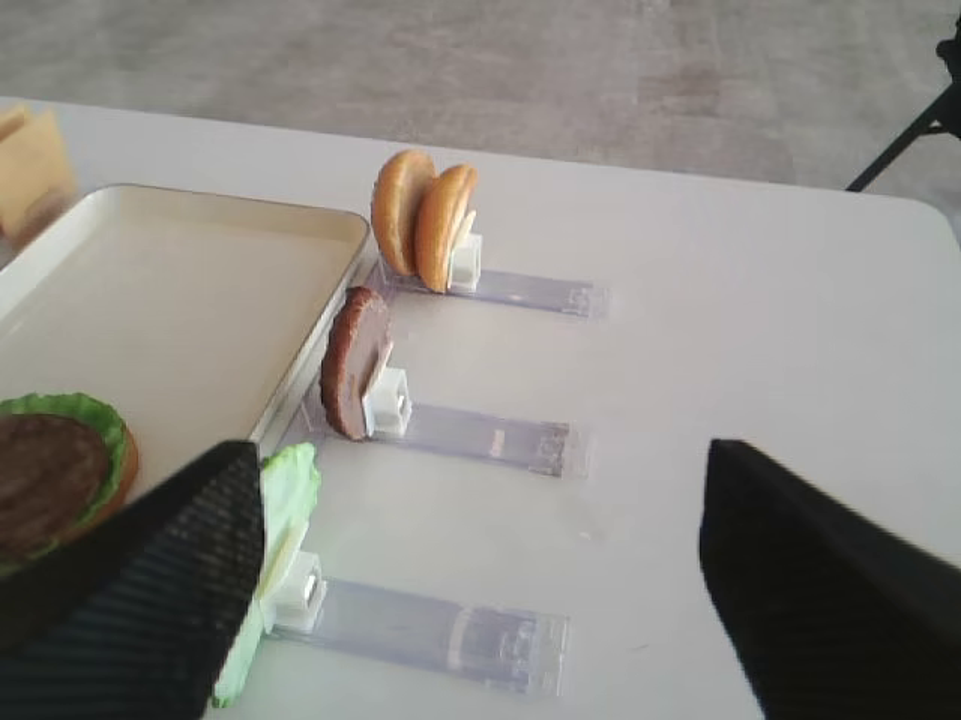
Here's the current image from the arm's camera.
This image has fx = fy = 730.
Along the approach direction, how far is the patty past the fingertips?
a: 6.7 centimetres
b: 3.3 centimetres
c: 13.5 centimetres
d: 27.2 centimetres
d
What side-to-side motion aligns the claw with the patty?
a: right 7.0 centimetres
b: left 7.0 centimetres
b
